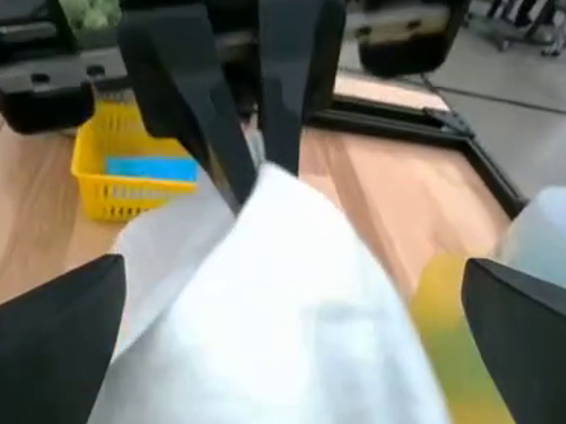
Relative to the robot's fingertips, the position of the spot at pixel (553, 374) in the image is lower.
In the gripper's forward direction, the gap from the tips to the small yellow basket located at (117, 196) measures 0.281m.
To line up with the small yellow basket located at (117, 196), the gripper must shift left.
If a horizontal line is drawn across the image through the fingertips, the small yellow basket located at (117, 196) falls above it.
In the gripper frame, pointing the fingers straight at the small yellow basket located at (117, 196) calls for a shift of 0.121m left and 0.089m down.
